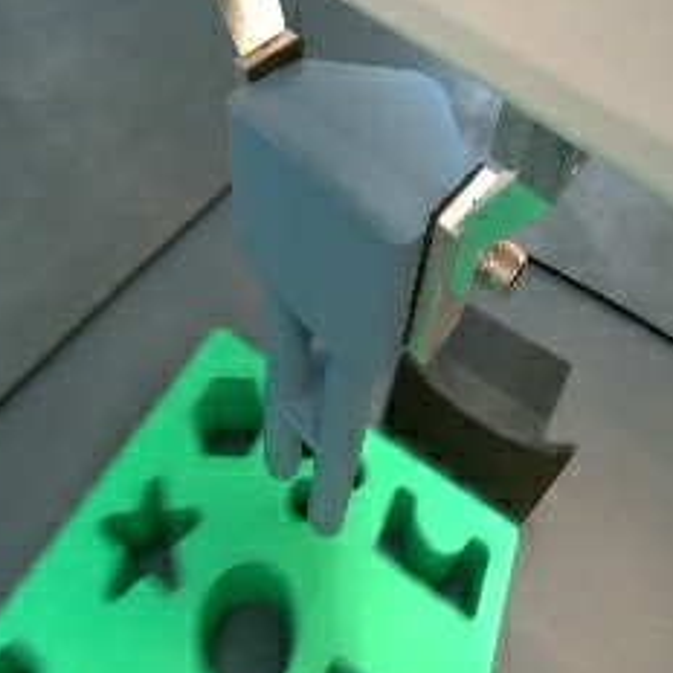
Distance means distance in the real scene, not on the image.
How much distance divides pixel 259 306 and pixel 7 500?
220 mm

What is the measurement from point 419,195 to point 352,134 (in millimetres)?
25

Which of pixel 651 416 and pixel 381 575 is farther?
pixel 651 416

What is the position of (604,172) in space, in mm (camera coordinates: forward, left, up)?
(438, -254, 116)

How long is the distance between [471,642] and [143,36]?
0.419 meters

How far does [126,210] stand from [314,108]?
0.325 metres

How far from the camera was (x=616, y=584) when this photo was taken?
319mm

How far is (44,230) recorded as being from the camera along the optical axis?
0.339 meters

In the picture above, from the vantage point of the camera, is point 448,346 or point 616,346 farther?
point 616,346

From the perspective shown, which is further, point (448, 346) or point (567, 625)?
point (448, 346)

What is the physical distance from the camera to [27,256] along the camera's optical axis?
33.2 cm

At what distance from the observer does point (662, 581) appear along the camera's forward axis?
12.75 inches

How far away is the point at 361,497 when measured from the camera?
0.912 feet

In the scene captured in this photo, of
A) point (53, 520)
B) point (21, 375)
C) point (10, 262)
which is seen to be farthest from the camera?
point (21, 375)

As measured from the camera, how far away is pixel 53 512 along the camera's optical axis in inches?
11.72

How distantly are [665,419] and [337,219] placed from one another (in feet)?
1.303

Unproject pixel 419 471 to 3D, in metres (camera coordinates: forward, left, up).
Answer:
(0.292, -0.052, -0.064)

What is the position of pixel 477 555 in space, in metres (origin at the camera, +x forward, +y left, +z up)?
(0.280, -0.086, -0.101)

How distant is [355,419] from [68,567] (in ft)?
0.593

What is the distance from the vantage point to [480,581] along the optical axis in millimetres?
269

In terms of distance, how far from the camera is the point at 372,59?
506mm

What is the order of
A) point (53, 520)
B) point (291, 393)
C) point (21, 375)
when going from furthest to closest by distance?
point (21, 375) > point (53, 520) > point (291, 393)

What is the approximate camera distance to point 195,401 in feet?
0.979
